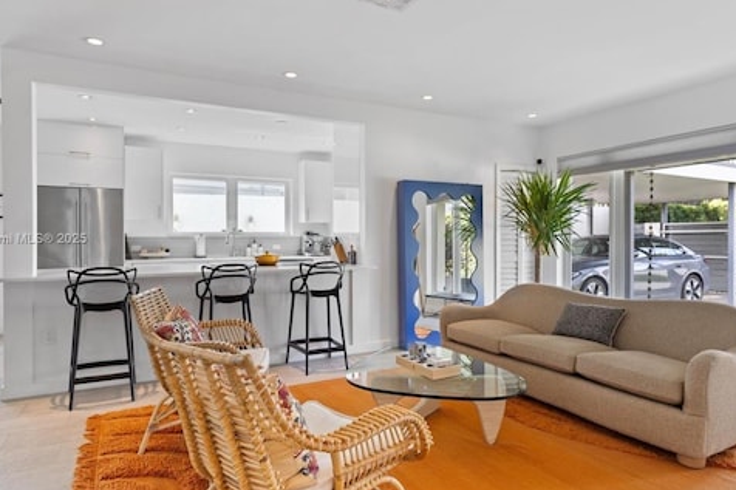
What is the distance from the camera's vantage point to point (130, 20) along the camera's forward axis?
3.43 metres

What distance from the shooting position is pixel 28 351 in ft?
13.5

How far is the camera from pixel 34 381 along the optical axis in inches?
162

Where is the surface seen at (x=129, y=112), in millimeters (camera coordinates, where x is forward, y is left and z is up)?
(5831, 2655, 1482)

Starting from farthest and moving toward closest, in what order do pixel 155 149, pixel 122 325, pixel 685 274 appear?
1. pixel 155 149
2. pixel 685 274
3. pixel 122 325

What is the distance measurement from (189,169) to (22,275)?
145 inches

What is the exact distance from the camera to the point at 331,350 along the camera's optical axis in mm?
4942

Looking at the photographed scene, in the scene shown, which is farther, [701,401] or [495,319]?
[495,319]

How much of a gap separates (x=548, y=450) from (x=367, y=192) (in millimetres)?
3253

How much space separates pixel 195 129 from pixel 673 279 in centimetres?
586

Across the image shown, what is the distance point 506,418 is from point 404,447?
1822mm

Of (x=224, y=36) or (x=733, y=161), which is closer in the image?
(x=224, y=36)

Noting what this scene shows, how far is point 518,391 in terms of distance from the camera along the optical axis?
9.35 ft

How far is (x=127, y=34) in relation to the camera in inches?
144

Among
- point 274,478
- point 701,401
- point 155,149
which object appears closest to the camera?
point 274,478

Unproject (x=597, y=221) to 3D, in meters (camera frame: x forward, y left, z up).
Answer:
(6.09, -2.75, 0.28)

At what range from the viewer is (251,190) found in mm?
7980

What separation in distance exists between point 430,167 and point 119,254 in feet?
12.9

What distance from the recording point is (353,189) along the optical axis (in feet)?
18.7

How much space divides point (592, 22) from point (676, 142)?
7.68 feet

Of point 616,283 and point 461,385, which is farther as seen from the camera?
point 616,283

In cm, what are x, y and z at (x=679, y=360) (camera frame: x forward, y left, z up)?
(332, -203, -76)

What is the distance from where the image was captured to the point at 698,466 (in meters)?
2.71
